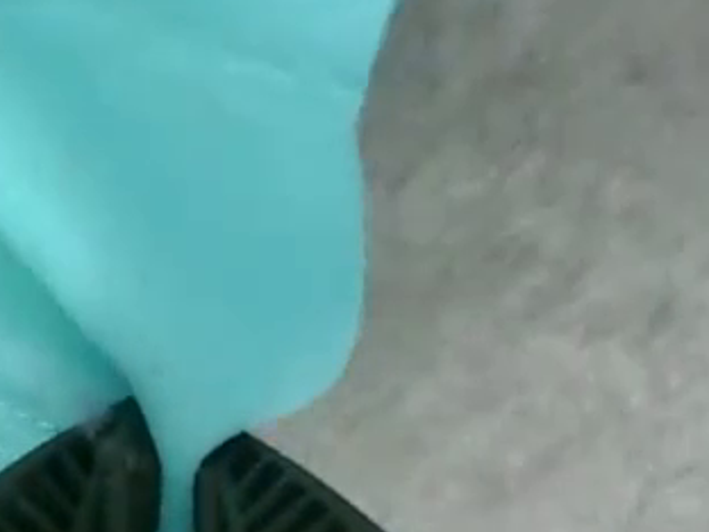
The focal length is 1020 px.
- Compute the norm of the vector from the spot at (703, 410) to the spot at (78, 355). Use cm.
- Roughly 21.0cm.
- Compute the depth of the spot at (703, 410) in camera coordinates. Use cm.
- Depth: 30.2cm.
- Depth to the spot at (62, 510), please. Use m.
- Maybe 0.109m.
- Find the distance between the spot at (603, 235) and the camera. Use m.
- 0.276m from the camera.
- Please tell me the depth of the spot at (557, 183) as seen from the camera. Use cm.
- Close to 26.8cm.
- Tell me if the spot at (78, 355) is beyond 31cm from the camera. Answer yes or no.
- No
